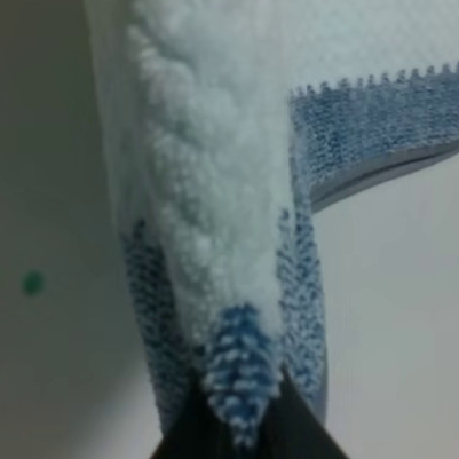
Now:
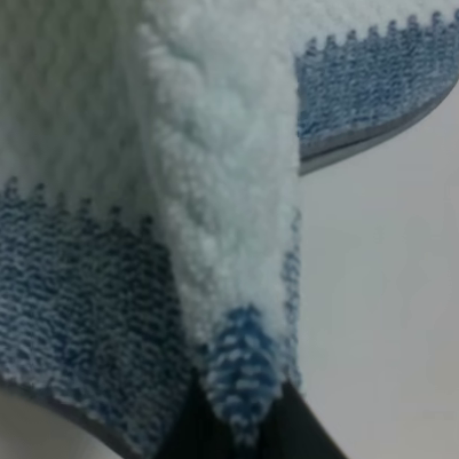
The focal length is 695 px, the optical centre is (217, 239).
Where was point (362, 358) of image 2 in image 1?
[406, 357]
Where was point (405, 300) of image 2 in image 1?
[443, 306]
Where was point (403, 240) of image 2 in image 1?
[443, 252]
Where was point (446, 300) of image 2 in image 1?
out of view
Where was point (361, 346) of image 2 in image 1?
[406, 346]
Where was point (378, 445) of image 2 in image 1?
[418, 439]
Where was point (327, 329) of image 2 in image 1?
[379, 328]
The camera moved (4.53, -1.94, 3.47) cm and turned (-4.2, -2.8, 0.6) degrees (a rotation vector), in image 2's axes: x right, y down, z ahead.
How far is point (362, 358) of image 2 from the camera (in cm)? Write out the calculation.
In image 1: (406, 357)
Lens distortion: small
Corrected for the turn = (406, 357) rotated by (4.2, 2.8, -0.6) degrees = (442, 304)
Shift in x = 442 - 362 = 80 px
Pixels from centre = 442 - 217 = 225 px
Depth = (focal length * move right - pixels from centre * move ahead) / shift = (695 * 4.53 - 225 * 3.47) / 80 = (3148.35 - 780.75) / 80 = 2367.6 / 80 = 29.6 cm
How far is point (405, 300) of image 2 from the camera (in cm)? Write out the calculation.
In image 1: (443, 306)
Lens distortion: small
Corrected for the turn = (443, 306) rotated by (4.2, 2.8, -0.6) degrees = (481, 253)
Shift in x = 481 - 405 = 76 px
Pixels from centre = 481 - 217 = 264 px
Depth = (focal length * move right - pixels from centre * move ahead) / shift = (695 * 4.53 - 264 * 3.47) / 76 = (3148.35 - 916.08) / 76 = 2232.27 / 76 = 29.4 cm
